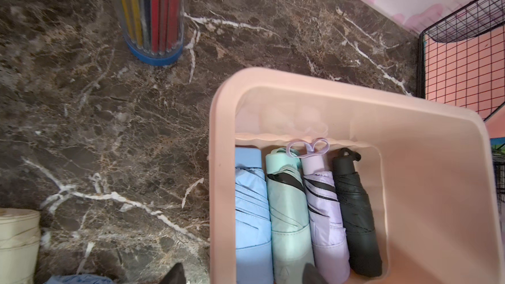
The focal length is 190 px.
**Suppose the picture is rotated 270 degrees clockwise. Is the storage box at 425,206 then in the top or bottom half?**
Top.

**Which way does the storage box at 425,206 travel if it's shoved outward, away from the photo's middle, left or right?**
Right.

